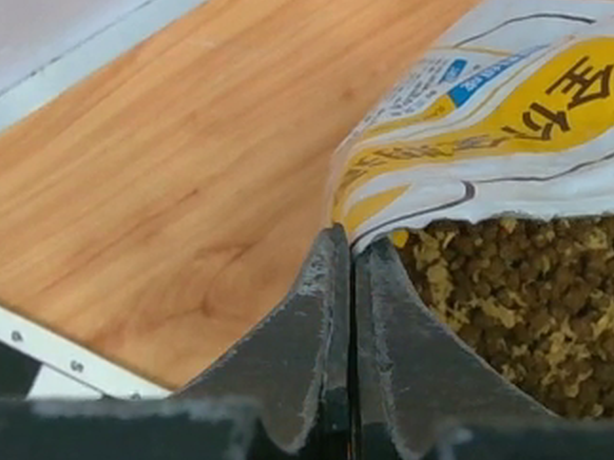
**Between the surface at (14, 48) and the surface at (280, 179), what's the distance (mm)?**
Around 169 mm

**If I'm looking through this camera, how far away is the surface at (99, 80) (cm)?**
Around 48.5 cm

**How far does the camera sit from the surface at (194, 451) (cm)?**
Around 3.5 cm

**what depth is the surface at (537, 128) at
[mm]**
Around 171 mm

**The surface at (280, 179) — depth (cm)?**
Around 46.8 cm

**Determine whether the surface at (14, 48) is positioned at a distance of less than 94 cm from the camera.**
Yes

